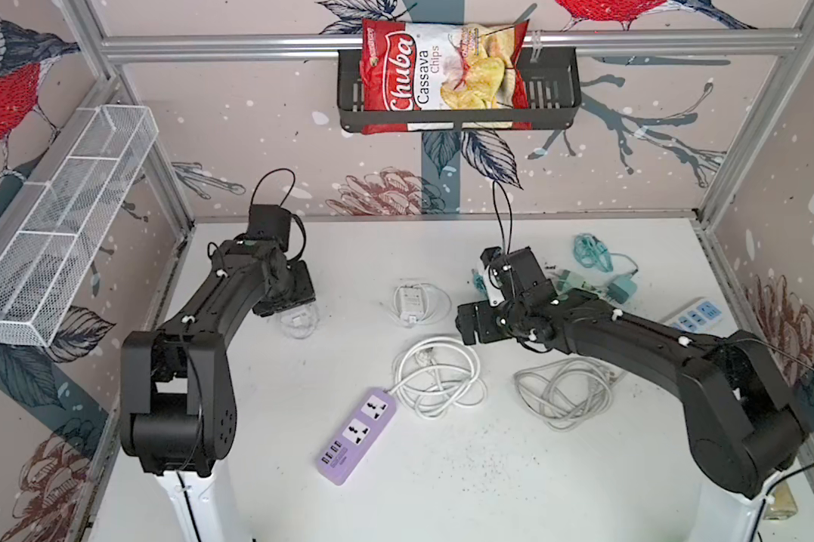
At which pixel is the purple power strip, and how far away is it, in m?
(356, 438), 0.880 m
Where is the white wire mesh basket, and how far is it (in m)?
(33, 282), 0.730 m
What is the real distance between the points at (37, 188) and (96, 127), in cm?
18.3
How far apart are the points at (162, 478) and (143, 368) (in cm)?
11.6
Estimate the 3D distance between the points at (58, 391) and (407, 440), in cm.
55.4
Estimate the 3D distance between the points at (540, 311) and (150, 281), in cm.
84.4
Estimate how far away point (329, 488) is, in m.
0.86
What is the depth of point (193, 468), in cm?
52.9
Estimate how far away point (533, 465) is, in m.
0.88
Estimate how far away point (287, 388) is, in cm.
97.0
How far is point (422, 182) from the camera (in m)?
1.24
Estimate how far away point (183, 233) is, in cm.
127.9
